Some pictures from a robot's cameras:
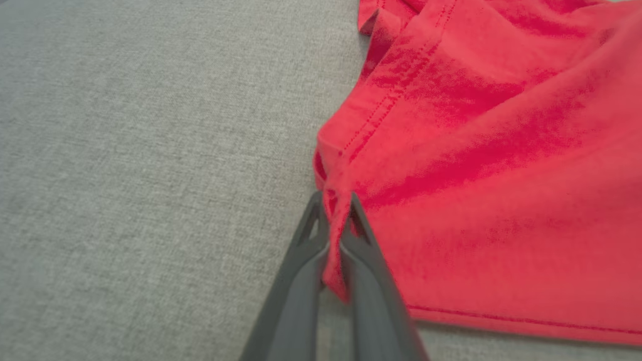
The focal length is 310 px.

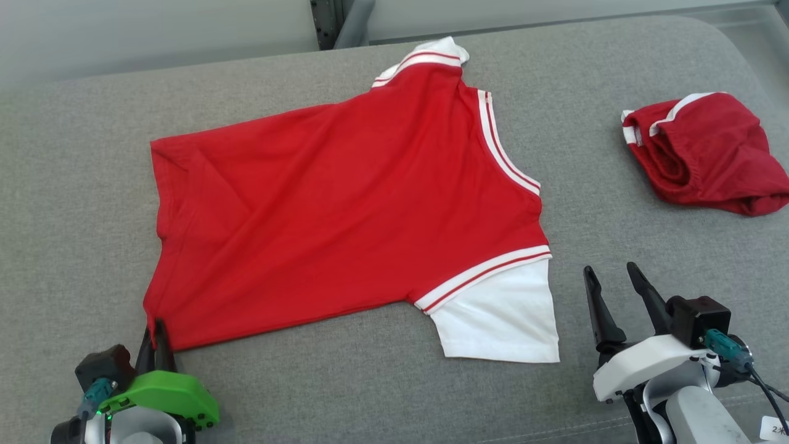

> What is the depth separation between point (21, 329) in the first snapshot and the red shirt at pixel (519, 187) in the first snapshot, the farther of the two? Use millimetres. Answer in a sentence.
The camera's distance to the red shirt at pixel (519, 187) in the first snapshot is greater than its distance to point (21, 329) in the first snapshot by 37 mm.
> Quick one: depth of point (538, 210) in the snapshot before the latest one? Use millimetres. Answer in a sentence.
The distance from the camera to point (538, 210) in the snapshot before the latest one is 121 mm.
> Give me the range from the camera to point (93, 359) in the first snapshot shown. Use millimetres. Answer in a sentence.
In camera coordinates, point (93, 359) in the first snapshot shown has a depth of 88 mm.
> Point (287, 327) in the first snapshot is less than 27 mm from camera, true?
No
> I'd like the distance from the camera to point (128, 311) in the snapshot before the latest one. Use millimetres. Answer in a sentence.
In camera coordinates, point (128, 311) in the snapshot before the latest one has a depth of 95 mm.
